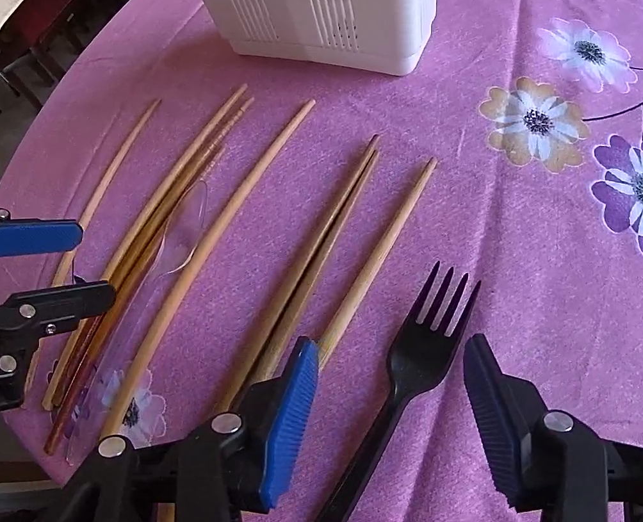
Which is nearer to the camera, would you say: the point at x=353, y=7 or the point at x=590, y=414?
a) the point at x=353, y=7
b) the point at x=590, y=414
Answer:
b
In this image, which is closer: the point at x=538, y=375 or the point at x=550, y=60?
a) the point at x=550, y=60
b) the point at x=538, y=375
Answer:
b
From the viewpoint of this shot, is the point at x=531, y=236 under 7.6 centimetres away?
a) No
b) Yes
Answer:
a
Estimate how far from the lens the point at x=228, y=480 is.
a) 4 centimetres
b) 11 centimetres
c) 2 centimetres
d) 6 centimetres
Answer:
d
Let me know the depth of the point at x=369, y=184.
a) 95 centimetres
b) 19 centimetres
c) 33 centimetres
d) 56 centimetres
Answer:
b
